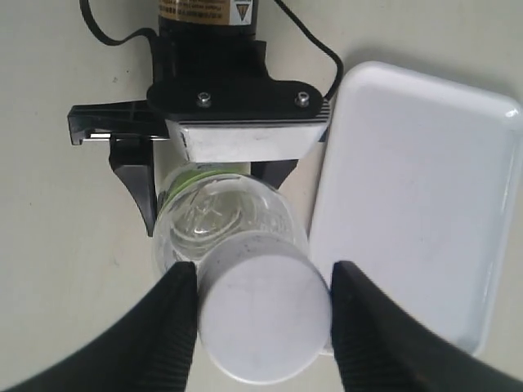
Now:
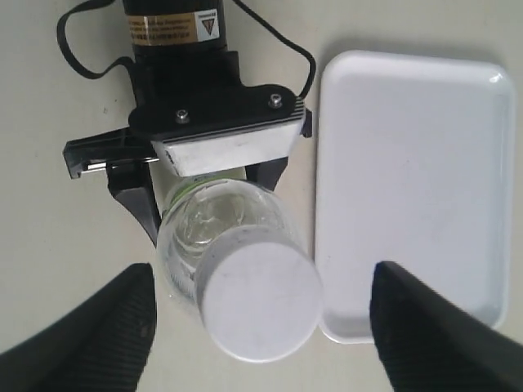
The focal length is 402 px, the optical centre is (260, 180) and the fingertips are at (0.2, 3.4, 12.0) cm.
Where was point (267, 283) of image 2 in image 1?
[273, 300]
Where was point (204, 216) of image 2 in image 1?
[208, 209]
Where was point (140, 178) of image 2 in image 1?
[143, 155]
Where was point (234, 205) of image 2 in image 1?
[239, 202]
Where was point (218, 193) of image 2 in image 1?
[228, 189]
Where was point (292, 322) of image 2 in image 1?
[293, 346]
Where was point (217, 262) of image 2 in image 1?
[223, 270]
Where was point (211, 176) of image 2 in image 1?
[217, 166]
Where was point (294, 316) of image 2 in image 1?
[297, 340]
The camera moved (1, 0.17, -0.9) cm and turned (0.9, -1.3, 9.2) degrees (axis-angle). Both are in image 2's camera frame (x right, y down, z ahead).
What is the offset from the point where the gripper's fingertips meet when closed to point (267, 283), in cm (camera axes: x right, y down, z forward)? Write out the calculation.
In image 1: (273, 300)
Lens distortion: small
Without the rotation = (273, 300) rotated by (-0.9, 1.3, -9.2) degrees = (302, 303)
Disparity in x = 302 − 267 = 35 px
Pixels from centre = 302 − 260 = 42 px
Depth = (focal length × move right − pixels from centre × move ahead) ÷ disparity = (402 × 1 − 42 × (-0.9)) ÷ 35 = (402 − (-37.8)) ÷ 35 = 439.8 ÷ 35 = 12.6 cm
Right of the camera = (x − centre x) × depth ÷ focal length = (267 − 260) × 12.6 ÷ 402 = 0.2 cm
Down from the camera = (y − centre y) × depth ÷ focal length = (283 − 180) × 12.6 ÷ 402 = 3.2 cm
From the fingertips = (right, down, depth) − fingertips = (0.2, 3.2, 12.6) − (0.2, 3.4, 12.0) = (0.0, -0.2, 0.6) cm
Between the fingers? maybe
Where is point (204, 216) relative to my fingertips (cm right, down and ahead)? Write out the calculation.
In image 1: (208, 209)
Lens distortion: small
Without the rotation = (208, 209) rotated by (-0.9, 1.3, -9.2) degrees = (223, 222)
Disparity in x = 223 − 204 = 19 px
Pixels from centre = 223 − 260 = -37 px
Depth = (focal length × move right − pixels from centre × move ahead) ÷ disparity = (402 × 1 − (-37) × (-0.9)) ÷ 19 = (402 − 33.3) ÷ 19 = 368.7 ÷ 19 = 19.4 cm
Right of the camera = (x − centre x) × depth ÷ focal length = (204 − 260) × 19.4 ÷ 402 = -2.7 cm
Down from the camera = (y − centre y) × depth ÷ focal length = (216 − 180) × 19.4 ÷ 402 = 1.7 cm
From the fingertips = (right, down, depth) − fingertips = (-2.7, 1.7, 19.4) − (0.2, 3.4, 12.0) = (-2.9, -1.7, 7.4) cm
Between the fingers? no
